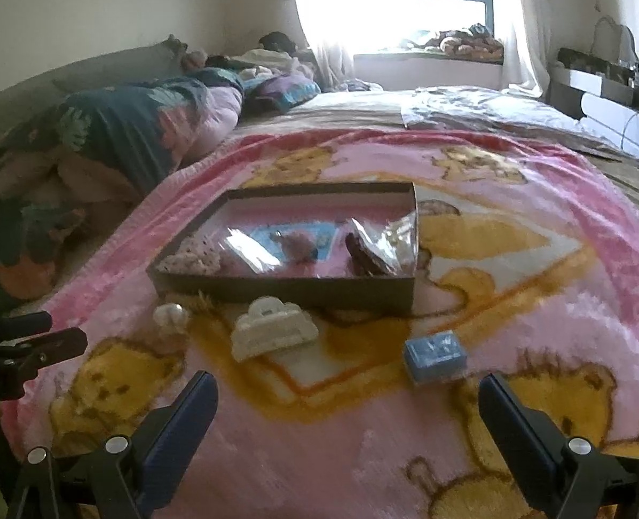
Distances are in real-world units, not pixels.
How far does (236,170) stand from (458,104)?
0.970 meters

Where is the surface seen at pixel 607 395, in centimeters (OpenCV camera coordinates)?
(23.2, 10.6, 17.1)

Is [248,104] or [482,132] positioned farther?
[248,104]

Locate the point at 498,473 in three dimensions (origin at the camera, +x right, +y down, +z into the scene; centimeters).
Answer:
(11.2, 13.6, 15.3)

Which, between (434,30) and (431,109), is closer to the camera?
(431,109)

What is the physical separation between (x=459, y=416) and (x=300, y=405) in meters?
0.116

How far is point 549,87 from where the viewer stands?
6.402 feet

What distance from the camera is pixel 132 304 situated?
1.207 ft

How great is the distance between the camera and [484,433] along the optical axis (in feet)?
0.583

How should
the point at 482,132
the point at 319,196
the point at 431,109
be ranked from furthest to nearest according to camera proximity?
the point at 431,109, the point at 482,132, the point at 319,196

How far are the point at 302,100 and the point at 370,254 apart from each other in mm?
1410

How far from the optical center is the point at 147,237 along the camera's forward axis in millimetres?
525

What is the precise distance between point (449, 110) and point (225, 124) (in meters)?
0.773

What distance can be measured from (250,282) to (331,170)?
379mm

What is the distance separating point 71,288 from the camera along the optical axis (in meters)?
0.432

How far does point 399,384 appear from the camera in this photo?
0.227m

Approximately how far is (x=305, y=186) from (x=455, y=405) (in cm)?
38.1

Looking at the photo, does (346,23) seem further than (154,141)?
Yes

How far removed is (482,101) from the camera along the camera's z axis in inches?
47.47

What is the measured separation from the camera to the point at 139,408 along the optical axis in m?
0.230

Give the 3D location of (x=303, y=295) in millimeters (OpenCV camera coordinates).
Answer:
(-15, 34, 306)

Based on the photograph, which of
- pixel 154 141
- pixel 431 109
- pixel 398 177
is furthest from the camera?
pixel 431 109

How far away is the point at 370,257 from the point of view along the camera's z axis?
31.3 centimetres
